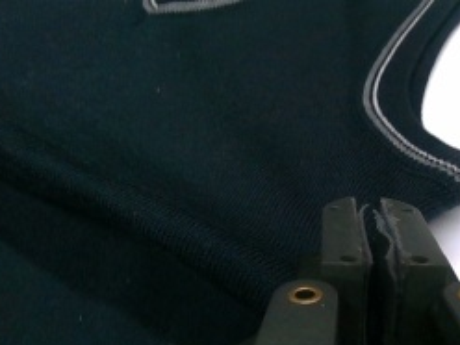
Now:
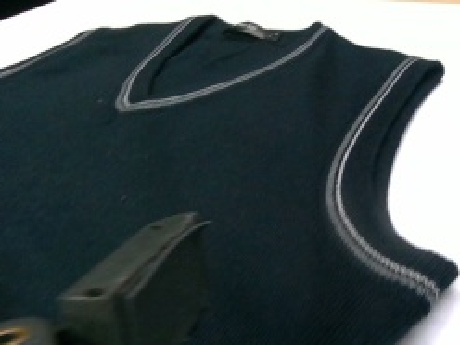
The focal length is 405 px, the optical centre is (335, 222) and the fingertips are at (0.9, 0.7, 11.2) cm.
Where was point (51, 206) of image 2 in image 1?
[88, 98]
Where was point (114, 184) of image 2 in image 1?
[147, 79]
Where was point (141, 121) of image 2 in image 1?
[171, 24]
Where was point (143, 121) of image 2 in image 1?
[173, 24]
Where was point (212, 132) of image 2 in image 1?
[242, 44]
